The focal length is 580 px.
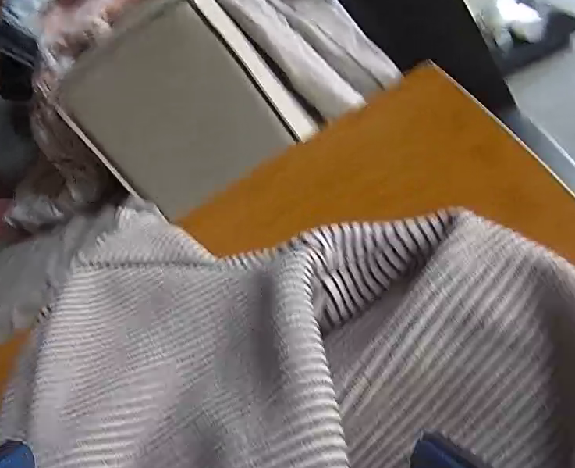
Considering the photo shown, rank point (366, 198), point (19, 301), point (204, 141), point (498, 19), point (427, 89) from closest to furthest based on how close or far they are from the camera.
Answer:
point (366, 198), point (427, 89), point (204, 141), point (19, 301), point (498, 19)

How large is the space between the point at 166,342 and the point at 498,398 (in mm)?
99

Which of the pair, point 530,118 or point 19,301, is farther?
point 530,118

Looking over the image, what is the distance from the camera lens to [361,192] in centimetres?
29.5

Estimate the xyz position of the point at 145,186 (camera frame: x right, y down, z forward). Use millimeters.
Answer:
(-193, -68, 785)

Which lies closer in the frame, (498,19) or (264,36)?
(264,36)

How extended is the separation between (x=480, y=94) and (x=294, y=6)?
54.7 centimetres

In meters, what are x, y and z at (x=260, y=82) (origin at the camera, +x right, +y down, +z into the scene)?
(-0.032, -0.193, 0.724)

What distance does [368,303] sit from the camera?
0.184 metres

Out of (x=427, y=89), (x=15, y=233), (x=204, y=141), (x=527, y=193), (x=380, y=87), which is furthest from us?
(x=15, y=233)

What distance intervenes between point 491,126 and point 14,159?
1.274 m

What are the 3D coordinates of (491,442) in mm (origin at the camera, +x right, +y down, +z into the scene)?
(50, 48, 128)

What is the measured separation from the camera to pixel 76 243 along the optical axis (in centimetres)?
86.0

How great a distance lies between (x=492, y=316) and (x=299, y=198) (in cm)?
19.2

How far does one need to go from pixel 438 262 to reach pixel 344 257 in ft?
0.101

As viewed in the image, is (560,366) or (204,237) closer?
(560,366)

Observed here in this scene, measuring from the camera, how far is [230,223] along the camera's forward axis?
359 millimetres

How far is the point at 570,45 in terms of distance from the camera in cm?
144.0

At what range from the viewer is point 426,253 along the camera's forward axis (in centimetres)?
18.4

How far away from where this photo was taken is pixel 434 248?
18.3cm

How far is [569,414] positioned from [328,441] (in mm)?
57

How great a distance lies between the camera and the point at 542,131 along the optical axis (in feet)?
3.961

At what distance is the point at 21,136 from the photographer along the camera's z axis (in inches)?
51.40
